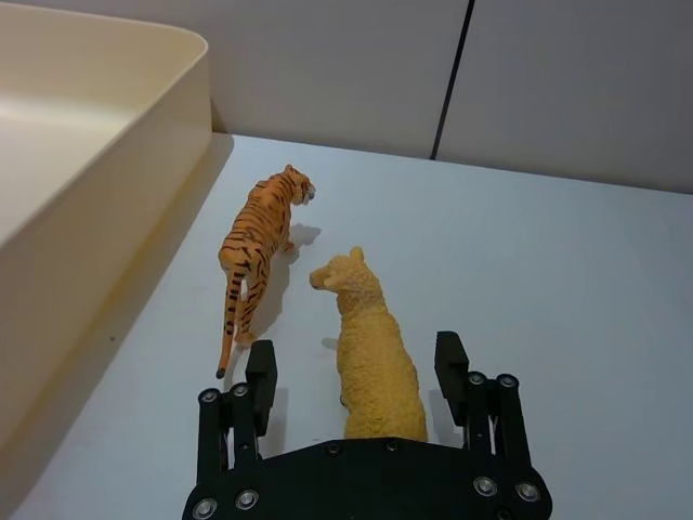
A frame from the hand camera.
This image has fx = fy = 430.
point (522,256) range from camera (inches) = 12.0
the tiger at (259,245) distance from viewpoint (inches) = 8.0
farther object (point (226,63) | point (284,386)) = point (226,63)
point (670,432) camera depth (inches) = 8.4
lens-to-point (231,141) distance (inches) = 14.5
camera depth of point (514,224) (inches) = 13.2
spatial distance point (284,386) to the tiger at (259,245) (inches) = 2.8
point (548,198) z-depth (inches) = 14.3
